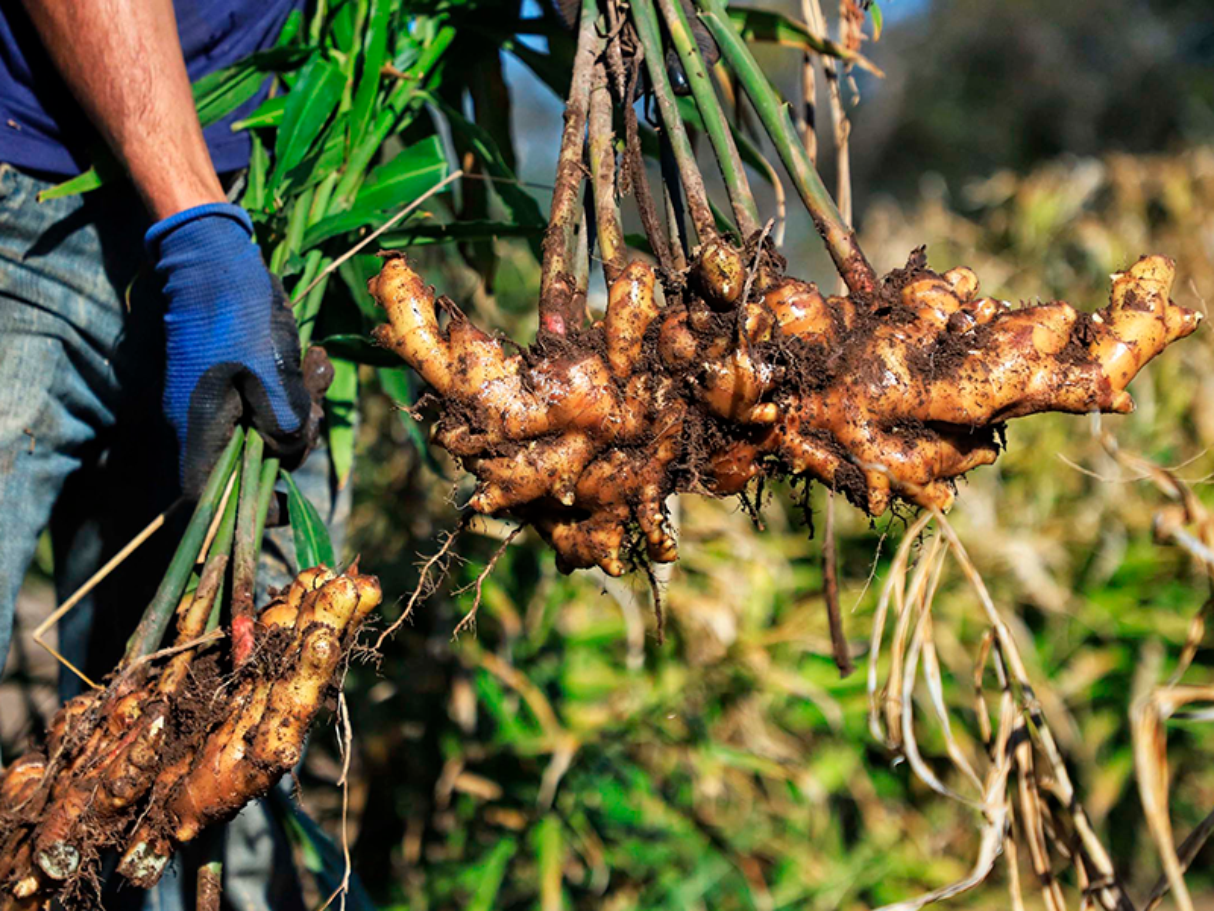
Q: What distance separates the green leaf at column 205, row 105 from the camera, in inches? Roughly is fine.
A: 42 in
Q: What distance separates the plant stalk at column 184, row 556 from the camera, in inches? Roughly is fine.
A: 36 in
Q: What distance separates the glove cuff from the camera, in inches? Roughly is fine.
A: 37 in
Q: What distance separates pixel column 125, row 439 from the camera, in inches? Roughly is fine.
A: 44 in
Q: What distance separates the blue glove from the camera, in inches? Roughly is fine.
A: 37 in
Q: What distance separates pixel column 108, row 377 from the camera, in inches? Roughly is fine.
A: 41 in
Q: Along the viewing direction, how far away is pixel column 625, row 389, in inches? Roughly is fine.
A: 33 in
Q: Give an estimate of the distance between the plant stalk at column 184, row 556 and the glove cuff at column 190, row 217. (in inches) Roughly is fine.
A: 9 in
